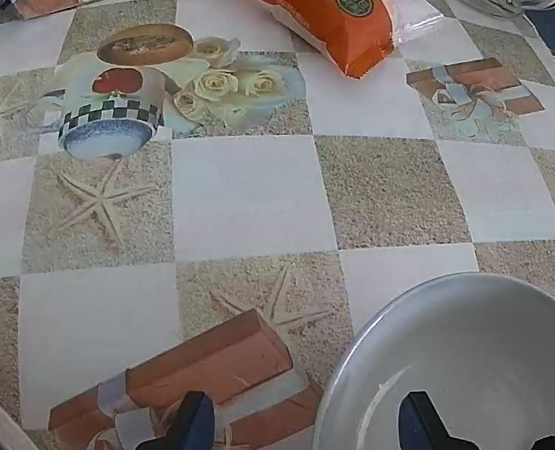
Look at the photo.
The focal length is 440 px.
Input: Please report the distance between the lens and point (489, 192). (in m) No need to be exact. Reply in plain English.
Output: The camera sees point (489, 192) at a depth of 0.21 m.
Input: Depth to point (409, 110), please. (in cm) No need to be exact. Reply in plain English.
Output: Point (409, 110) lies at roughly 23 cm from the camera.
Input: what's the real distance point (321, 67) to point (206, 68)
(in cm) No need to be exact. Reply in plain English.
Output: The segment joining point (321, 67) and point (206, 68) has a length of 6 cm.
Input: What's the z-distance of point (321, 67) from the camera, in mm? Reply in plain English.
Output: The camera is separated from point (321, 67) by 235 mm.
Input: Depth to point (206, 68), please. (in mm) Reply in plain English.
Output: Relative to the camera, point (206, 68) sits at a depth of 224 mm.
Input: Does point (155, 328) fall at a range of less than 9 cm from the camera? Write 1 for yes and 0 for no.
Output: 0
